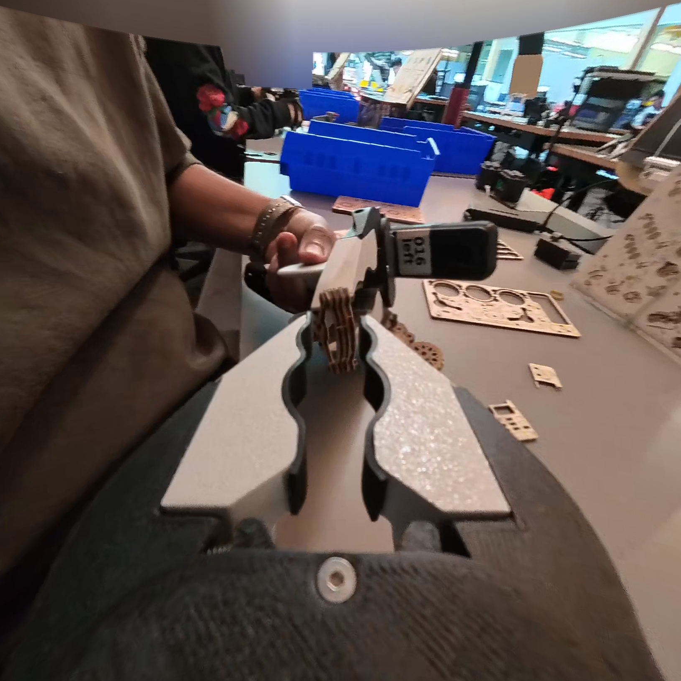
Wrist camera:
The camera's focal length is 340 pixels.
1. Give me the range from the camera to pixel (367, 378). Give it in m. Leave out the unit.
0.112
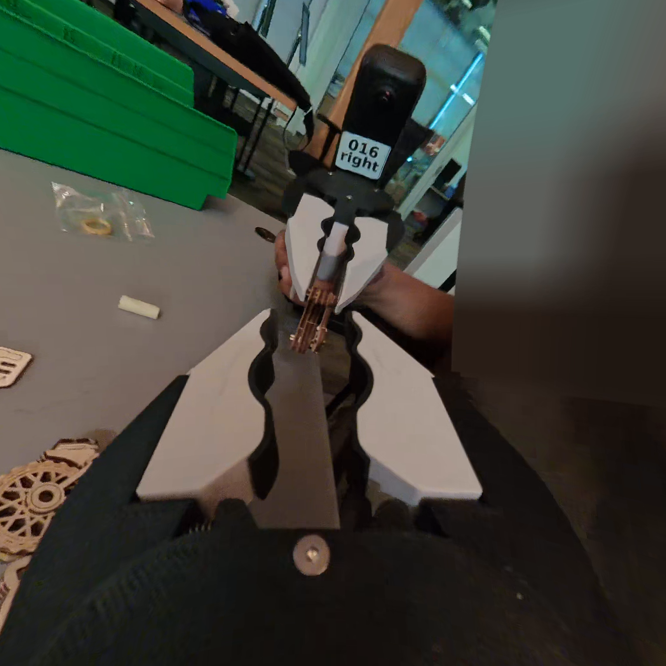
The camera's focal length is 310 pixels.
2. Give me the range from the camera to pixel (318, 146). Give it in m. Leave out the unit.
2.397
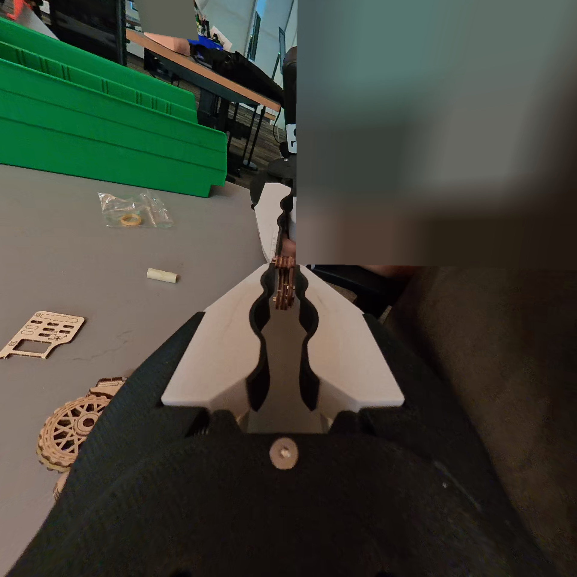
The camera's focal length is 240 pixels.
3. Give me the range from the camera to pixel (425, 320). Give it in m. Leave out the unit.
0.231
